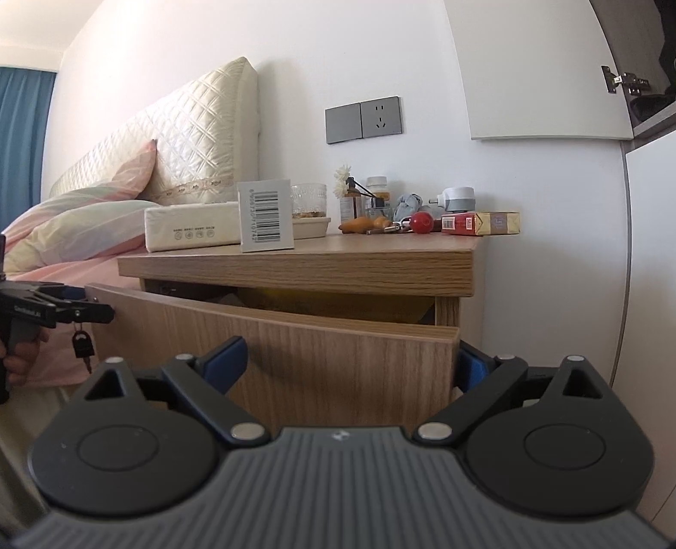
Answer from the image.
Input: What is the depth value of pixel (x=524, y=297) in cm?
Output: 54.0 cm
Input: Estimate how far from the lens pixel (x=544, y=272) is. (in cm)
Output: 51.5 cm
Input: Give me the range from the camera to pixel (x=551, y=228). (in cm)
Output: 49.5 cm
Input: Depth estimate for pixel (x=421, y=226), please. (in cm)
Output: 38.8 cm
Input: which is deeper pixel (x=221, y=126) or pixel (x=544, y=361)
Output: Pixel (x=221, y=126)
